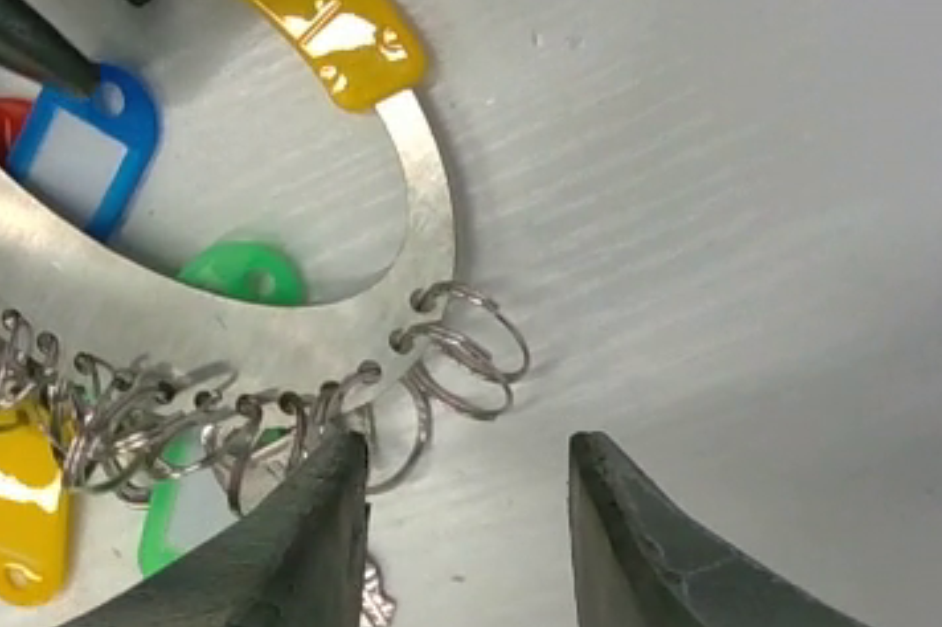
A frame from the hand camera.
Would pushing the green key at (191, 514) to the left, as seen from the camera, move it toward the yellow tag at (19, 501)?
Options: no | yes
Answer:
yes
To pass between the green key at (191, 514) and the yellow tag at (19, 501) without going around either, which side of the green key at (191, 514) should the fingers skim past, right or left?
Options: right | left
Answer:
left
